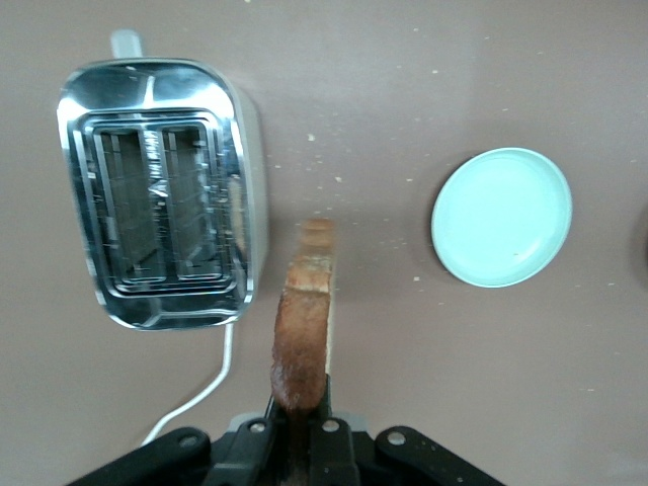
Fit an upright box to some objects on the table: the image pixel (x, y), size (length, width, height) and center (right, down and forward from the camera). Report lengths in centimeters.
silver toaster: [164, 157]; [23.8, 15.5, 18.6]; [-14.6, -5.8, 43.8] cm
turquoise plate: [503, 216]; [19.7, 19.3, 1.8]; [25.2, -3.3, 55.6] cm

